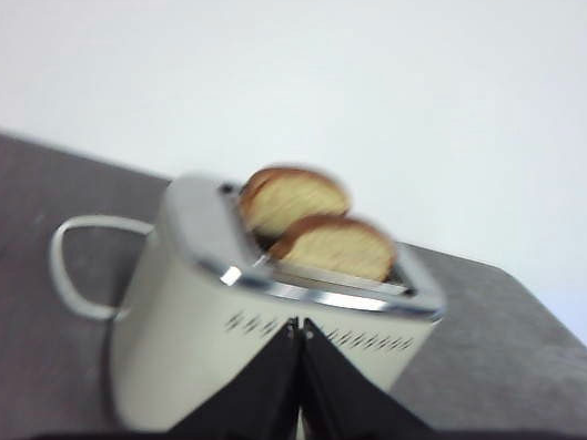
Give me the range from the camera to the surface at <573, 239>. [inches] Roughly 49.2 inches from the viewpoint.
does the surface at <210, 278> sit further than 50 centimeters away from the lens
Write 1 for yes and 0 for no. 0
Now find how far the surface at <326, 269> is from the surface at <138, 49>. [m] It comes to 0.499 meters.
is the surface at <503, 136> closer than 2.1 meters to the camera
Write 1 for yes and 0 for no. 1
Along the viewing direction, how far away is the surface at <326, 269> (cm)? 39.3 centimeters from the camera.
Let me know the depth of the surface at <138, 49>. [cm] Roughly 72.5 centimeters from the viewpoint.
